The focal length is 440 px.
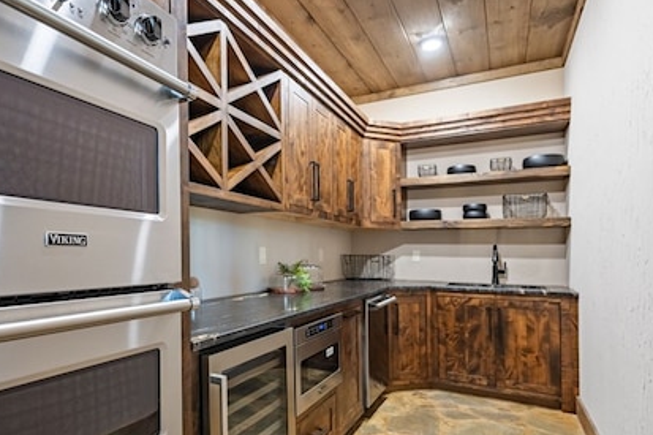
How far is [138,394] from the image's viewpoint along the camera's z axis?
3.46 ft

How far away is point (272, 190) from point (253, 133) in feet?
1.14

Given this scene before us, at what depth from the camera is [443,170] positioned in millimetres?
4597

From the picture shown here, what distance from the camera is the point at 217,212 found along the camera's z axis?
270cm

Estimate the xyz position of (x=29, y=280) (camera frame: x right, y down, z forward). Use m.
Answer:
(-0.59, 0.12, 0.79)

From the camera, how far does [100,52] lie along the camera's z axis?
0.97 m

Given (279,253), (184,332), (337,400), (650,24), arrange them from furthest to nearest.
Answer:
(279,253) → (337,400) → (650,24) → (184,332)

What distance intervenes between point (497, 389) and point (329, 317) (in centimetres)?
199

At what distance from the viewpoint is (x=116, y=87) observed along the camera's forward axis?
40.6 inches

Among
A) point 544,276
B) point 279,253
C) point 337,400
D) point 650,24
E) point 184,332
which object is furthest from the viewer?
point 544,276

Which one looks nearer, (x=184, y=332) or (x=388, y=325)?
(x=184, y=332)

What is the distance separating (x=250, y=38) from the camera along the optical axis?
237 centimetres

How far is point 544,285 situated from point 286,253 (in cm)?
233

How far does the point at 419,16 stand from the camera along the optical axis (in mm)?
3400

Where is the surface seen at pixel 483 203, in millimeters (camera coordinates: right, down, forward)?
(1453, -120, 4407)

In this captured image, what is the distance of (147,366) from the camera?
3.57ft

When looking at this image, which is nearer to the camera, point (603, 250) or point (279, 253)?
point (603, 250)

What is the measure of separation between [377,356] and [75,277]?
2.61 meters

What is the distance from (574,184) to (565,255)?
77 cm

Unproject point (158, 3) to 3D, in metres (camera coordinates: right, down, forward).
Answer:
(-0.48, -0.60, 1.22)

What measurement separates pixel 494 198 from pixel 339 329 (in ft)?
8.17

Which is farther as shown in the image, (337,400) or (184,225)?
(337,400)

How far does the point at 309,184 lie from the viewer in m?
3.07
